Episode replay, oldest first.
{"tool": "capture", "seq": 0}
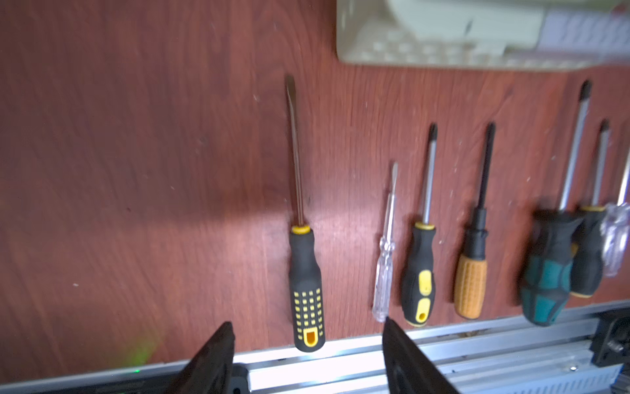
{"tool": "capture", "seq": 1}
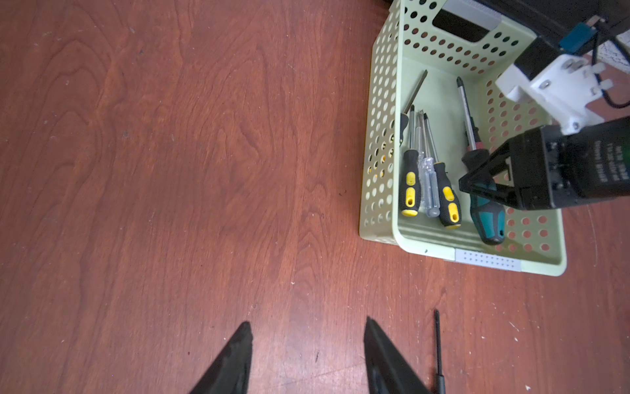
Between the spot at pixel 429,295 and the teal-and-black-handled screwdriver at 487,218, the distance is 4.4 inches.
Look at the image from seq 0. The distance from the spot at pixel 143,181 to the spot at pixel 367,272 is 7.3 inches.
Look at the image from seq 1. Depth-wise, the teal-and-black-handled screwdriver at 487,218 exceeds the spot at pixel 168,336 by 2.5 inches.
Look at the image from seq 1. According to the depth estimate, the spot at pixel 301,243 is 9.8 inches from the camera.
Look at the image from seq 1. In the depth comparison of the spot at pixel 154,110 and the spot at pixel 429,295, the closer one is the spot at pixel 154,110.
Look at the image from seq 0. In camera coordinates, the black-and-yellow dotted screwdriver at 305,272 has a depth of 6.5 inches.
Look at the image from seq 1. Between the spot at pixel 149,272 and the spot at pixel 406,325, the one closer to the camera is the spot at pixel 149,272.
